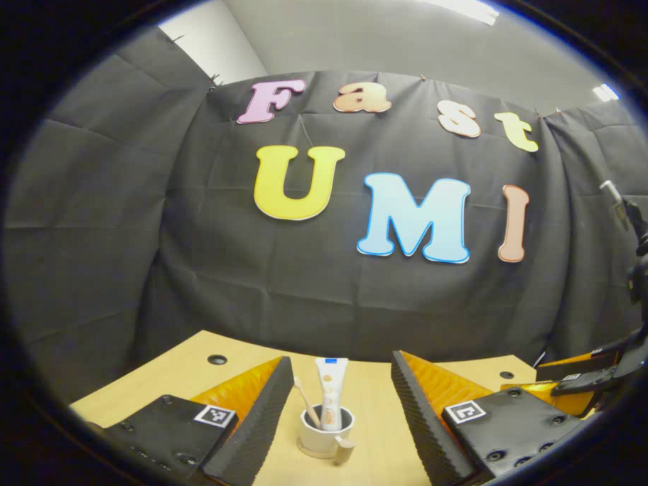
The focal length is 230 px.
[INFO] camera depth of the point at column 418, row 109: 82 cm.
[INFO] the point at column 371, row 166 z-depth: 83 cm.
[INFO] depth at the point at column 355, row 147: 85 cm.
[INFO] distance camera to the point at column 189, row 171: 93 cm.
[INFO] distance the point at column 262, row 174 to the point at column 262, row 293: 54 cm.
